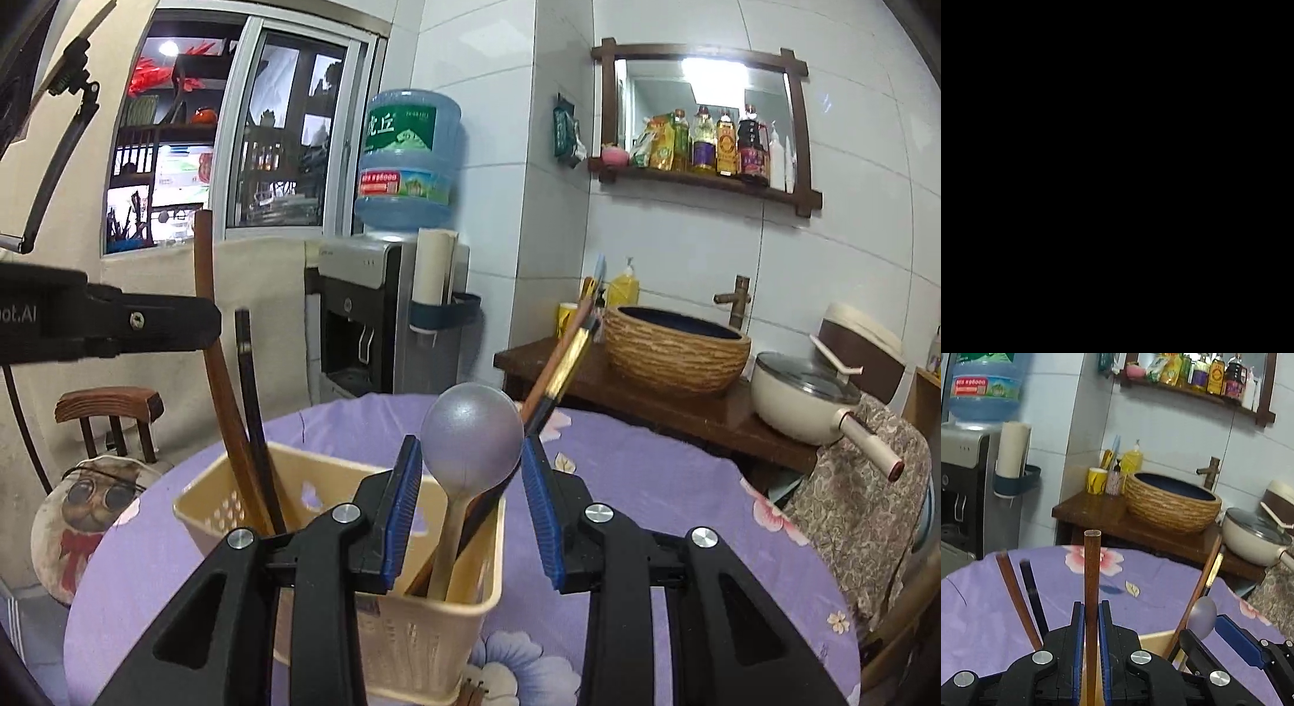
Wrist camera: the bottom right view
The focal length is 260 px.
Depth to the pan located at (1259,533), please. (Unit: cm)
74.9 cm

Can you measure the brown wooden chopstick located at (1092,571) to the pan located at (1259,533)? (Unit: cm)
80.1 cm

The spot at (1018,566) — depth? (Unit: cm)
49.3 cm

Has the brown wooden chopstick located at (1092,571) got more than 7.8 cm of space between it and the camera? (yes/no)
yes

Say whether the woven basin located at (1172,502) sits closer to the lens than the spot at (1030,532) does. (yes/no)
yes

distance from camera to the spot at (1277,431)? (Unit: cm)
100.3 cm

